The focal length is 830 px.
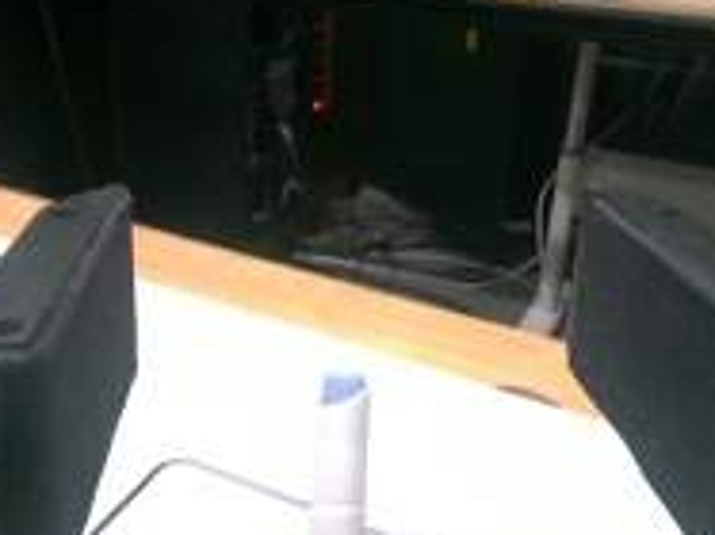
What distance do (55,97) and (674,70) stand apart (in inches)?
52.42

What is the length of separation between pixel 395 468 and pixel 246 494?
0.177 metres

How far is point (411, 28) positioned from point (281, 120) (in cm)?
38.4

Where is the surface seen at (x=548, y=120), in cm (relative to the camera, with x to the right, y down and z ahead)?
(45.3, -35.7, 202.9)

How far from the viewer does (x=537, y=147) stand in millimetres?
2063

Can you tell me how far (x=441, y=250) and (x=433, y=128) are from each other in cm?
34.9

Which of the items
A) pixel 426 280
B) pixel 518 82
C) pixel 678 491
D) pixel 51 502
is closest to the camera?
pixel 51 502

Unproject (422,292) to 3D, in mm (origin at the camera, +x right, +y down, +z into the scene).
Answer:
(146, 54, 1985)

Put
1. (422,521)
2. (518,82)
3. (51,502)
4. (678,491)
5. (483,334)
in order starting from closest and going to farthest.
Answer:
(51,502) → (678,491) → (422,521) → (483,334) → (518,82)

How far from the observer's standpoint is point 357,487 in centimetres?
18.6

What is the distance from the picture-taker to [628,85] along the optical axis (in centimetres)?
195.0

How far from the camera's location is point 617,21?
1085mm

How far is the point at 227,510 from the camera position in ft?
0.658

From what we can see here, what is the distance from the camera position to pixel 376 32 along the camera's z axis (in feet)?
6.742

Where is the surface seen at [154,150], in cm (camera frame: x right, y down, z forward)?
(-39.5, -22.7, 157.5)

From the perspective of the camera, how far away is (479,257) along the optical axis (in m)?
2.166

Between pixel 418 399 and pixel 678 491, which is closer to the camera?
pixel 678 491

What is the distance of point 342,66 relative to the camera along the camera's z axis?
217.6 cm

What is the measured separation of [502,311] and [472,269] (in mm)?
214

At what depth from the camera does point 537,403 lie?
450 mm

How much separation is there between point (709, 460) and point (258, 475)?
293 millimetres

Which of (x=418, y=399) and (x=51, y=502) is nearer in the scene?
(x=51, y=502)

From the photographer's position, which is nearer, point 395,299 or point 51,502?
point 51,502
